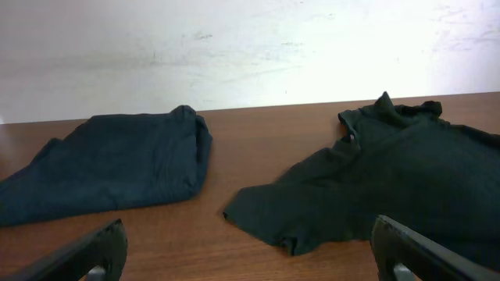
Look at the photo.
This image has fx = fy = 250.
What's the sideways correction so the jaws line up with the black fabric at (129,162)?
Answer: 178 mm left.
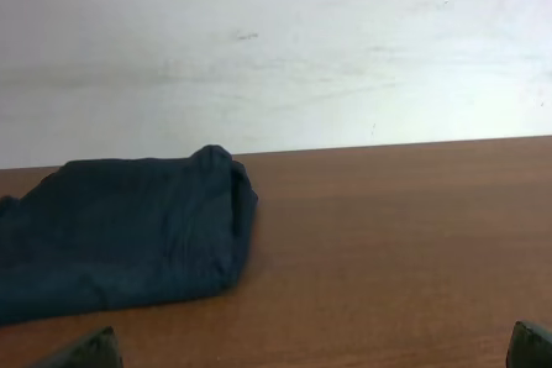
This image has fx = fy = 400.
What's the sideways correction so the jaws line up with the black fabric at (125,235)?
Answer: 179 mm left.
